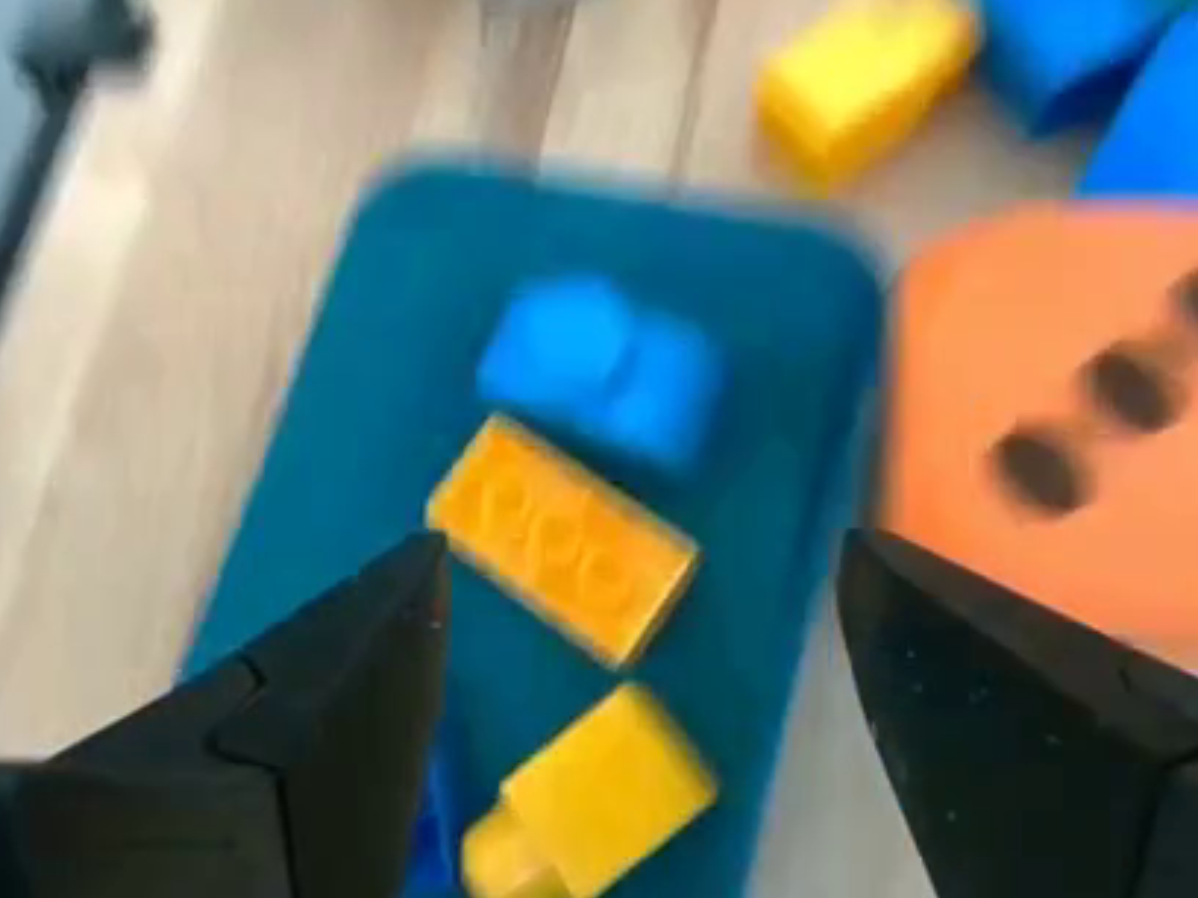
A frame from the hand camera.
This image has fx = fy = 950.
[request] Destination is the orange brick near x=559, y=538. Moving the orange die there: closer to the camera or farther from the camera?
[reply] farther
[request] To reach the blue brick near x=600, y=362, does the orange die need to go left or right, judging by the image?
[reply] left
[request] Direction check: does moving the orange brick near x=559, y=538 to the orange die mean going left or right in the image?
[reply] right
